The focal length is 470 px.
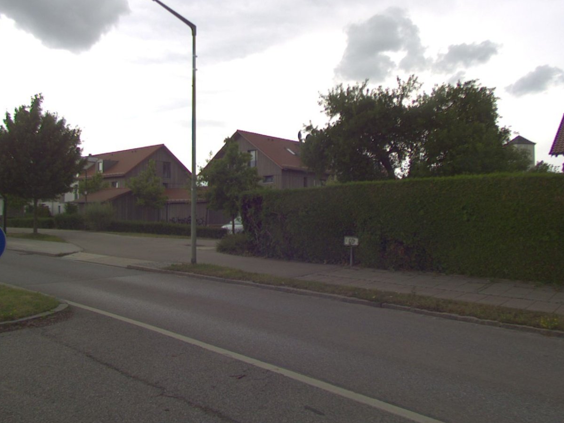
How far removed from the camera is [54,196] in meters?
23.3

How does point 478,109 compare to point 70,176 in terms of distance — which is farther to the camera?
point 70,176

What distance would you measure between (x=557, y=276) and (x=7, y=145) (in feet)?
72.1

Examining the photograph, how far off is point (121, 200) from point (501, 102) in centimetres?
2660

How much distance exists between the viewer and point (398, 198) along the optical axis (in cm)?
1081

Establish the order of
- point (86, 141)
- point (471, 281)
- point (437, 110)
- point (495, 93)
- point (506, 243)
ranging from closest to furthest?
point (506, 243) → point (471, 281) → point (437, 110) → point (495, 93) → point (86, 141)

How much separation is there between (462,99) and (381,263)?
10.4 metres

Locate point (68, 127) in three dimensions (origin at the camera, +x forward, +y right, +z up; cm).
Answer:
(2431, -1154, 442)

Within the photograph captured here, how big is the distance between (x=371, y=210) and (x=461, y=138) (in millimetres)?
5977

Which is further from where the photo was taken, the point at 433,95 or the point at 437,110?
the point at 433,95

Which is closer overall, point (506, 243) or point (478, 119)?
point (506, 243)

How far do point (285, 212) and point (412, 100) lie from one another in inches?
336

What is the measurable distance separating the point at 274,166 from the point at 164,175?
20.7 meters

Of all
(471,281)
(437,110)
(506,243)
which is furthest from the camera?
(437,110)

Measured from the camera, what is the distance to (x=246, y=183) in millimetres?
23593

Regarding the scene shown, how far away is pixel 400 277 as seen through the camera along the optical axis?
35.1 feet

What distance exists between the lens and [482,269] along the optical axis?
10065mm

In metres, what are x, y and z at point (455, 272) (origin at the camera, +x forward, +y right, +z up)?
(10.50, 3.69, -1.26)

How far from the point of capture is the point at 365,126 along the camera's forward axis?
1695 cm

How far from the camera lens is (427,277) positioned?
34.7ft

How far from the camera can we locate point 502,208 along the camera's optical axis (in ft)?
31.1

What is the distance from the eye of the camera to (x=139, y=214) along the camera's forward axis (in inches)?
1423

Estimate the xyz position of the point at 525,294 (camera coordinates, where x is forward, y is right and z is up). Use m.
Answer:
(9.20, 4.46, -1.48)
